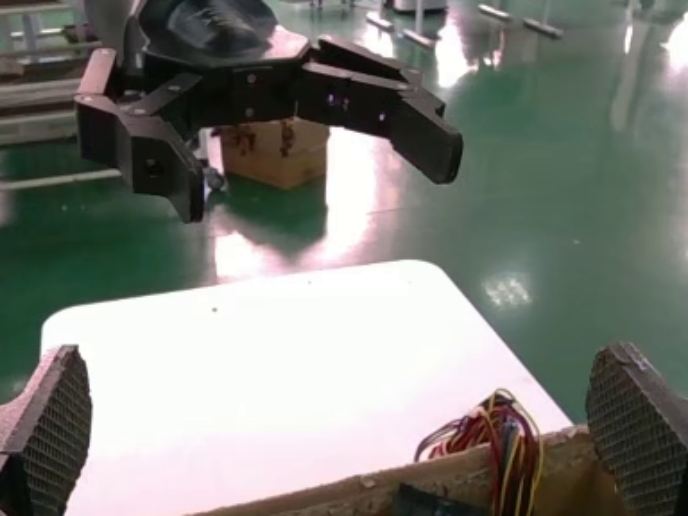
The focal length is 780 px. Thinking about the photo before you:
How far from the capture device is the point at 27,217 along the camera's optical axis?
106.19 inches

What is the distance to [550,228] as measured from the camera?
2623 millimetres

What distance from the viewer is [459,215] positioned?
8.914ft

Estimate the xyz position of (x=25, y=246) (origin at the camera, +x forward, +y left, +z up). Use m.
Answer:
(2.494, 1.041, 0.039)

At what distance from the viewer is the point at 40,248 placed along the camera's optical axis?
2.496 meters

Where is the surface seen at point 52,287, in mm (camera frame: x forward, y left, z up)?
(2268, 868, -87)

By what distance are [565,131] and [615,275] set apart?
1203mm

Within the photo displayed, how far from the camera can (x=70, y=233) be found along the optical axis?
2595 mm

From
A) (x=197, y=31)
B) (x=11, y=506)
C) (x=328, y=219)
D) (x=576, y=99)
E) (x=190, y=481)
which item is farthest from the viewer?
(x=576, y=99)

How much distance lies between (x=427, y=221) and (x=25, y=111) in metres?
1.454

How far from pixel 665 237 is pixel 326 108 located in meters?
2.434

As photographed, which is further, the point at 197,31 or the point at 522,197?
the point at 522,197

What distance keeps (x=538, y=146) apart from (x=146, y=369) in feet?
8.675

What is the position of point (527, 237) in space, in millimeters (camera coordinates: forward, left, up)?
(2574, -583, 61)

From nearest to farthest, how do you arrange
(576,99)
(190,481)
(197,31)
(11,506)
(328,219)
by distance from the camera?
(11,506) → (197,31) → (190,481) → (328,219) → (576,99)

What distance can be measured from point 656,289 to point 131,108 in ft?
7.254

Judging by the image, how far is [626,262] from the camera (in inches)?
94.69

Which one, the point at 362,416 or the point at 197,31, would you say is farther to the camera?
the point at 362,416

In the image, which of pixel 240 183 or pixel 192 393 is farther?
pixel 240 183

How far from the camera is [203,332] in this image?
37.93 inches

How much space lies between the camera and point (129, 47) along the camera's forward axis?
0.345 metres

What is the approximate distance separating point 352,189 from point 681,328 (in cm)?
129.0

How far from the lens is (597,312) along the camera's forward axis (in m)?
2.163
